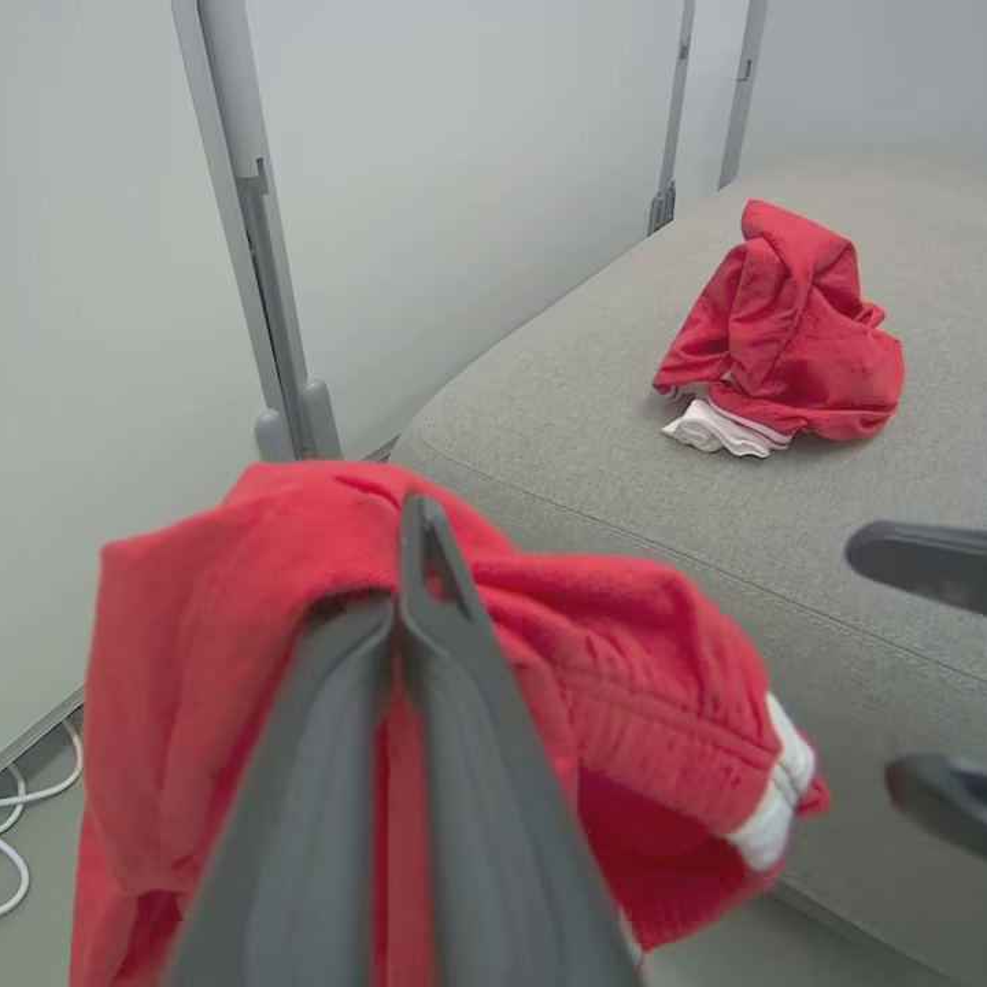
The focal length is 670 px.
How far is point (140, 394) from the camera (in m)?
0.636
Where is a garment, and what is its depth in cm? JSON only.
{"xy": [780, 351], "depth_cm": 41.0}
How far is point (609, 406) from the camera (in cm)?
50.7
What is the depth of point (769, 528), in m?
0.402
